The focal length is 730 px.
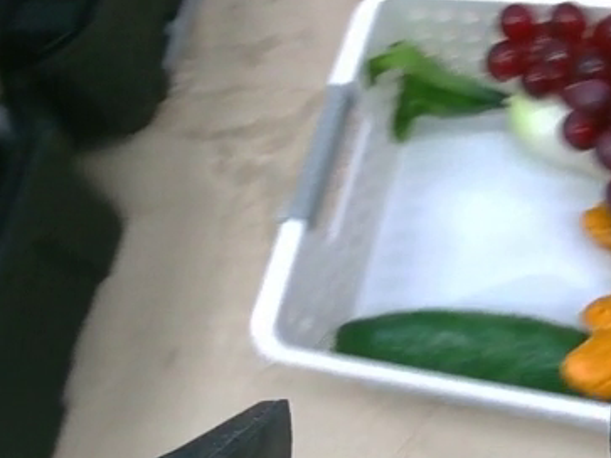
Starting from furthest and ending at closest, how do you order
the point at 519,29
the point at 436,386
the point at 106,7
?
the point at 106,7, the point at 519,29, the point at 436,386

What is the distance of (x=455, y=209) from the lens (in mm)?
416

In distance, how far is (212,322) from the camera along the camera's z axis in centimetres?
44.5

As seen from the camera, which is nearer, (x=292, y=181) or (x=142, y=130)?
(x=292, y=181)

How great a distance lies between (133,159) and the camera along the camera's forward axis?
0.517 meters

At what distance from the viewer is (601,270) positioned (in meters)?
0.369

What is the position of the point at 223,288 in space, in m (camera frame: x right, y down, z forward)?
(-0.046, 0.035, 0.452)

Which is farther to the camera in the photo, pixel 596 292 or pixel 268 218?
pixel 268 218

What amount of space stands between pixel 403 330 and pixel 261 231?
5.27 inches

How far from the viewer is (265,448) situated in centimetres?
12.8

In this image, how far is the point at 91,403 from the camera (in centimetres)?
45.1

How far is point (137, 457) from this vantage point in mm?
426

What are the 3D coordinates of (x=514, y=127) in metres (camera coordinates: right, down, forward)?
(0.115, -0.056, 0.391)

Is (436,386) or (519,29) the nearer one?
(436,386)

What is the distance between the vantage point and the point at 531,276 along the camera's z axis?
1.253 ft

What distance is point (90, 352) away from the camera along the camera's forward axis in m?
0.465

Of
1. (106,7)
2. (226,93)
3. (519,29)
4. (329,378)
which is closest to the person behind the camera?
(519,29)

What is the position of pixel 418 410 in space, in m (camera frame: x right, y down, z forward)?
(0.059, 0.095, 0.380)

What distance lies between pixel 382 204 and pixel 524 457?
163 millimetres

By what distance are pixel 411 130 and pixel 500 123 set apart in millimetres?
55

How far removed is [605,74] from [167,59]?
1.019 feet

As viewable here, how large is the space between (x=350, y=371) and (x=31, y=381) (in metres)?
0.194

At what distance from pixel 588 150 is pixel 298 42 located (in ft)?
0.807
